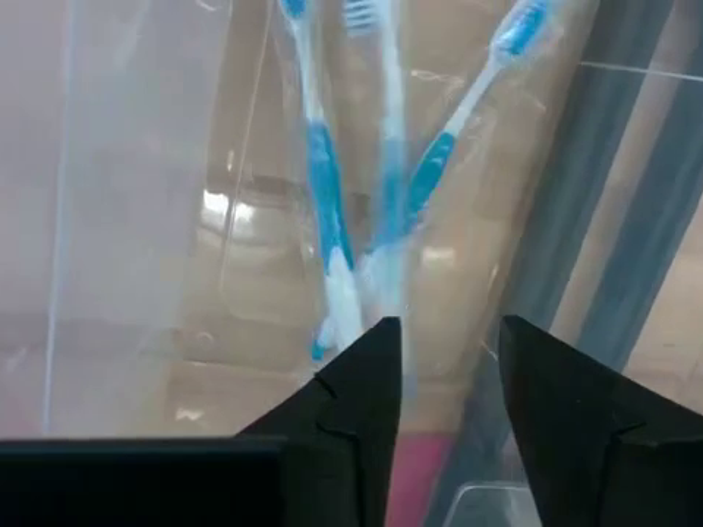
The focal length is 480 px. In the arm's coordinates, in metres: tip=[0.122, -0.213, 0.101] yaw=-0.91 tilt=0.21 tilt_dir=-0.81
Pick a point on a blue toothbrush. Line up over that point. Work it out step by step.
Blue toothbrush: pixel (344, 306)
Where the gripper would land: (386, 220)
Gap right in the picture ≈ -0.021 m
Gap up in the picture ≈ -0.033 m
Picture right, in the arm's axes = (cos(yaw), sin(yaw)) = (cos(-0.91), sin(-0.91)) = (0.614, -0.790)
Picture up, in the arm's axes = (-sin(yaw), cos(yaw)) = (0.790, 0.614)
Move = gap right × picture right + gap up × picture up = -0.021 × (0.614, -0.790) + (-0.033) × (0.790, 0.614) = (-0.039, -0.004) m
Goal = tip + move = (0.122, -0.213) + (-0.039, -0.004) = (0.083, -0.217) m
Length of the move = √((-0.039)² + (-0.004)²) = 0.039 m
Lined up to begin with (within 0.02 m)? 0.039 ≥ 0.02, so no
